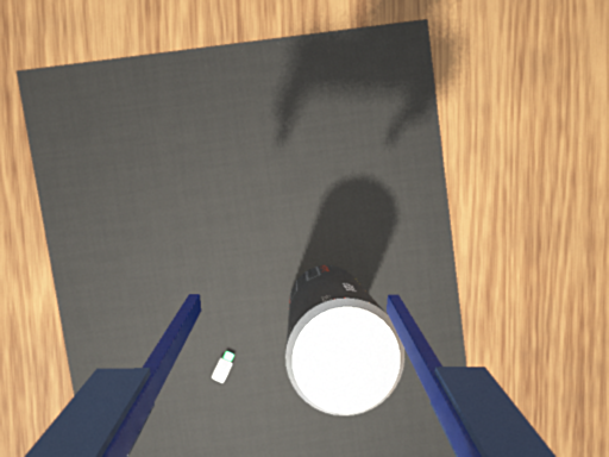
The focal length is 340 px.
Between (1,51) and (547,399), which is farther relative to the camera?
(547,399)

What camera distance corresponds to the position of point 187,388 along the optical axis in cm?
30.6

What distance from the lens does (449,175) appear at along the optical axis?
30.3 centimetres

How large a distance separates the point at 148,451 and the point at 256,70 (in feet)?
1.157

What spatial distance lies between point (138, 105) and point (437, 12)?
271 mm

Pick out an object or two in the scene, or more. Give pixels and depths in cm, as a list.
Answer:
- plug [224, 367]: 30.0 cm
- can [340, 344]: 18.3 cm

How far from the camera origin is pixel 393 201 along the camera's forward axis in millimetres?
303

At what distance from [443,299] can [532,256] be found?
9.0 cm

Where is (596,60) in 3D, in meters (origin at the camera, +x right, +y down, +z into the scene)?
(0.259, -0.149, 0.302)

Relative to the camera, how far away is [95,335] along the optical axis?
30.1cm

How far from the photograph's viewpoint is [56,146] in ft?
0.959

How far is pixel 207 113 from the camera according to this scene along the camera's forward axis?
29.4 centimetres

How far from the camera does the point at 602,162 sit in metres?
0.307

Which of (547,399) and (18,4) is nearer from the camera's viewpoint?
(18,4)

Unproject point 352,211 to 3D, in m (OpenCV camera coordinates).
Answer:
(0.043, -0.015, 0.302)

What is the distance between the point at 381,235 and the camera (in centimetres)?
30.4

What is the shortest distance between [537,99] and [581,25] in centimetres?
7.4
